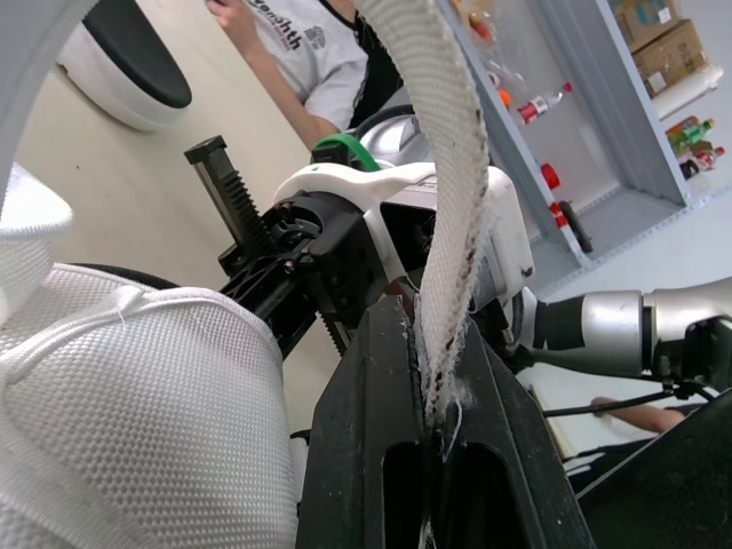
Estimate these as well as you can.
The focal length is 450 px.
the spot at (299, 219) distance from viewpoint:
17.7 cm
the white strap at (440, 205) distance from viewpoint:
6.6 cm
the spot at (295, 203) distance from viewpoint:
17.5 cm
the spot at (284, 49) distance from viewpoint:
97.6 cm
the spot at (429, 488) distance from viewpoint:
6.2 cm
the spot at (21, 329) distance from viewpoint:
8.8 cm
